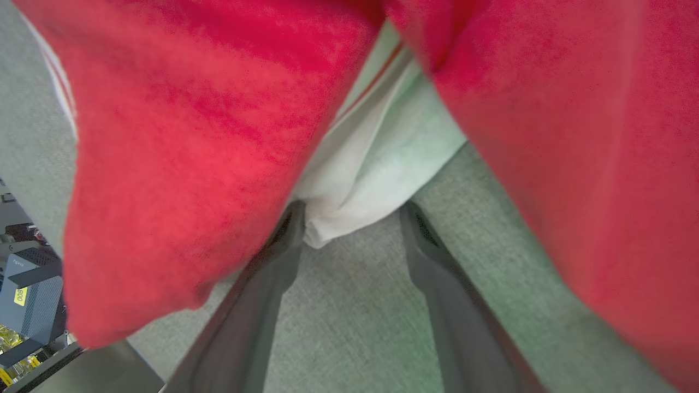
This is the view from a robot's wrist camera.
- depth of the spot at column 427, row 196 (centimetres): 9.2
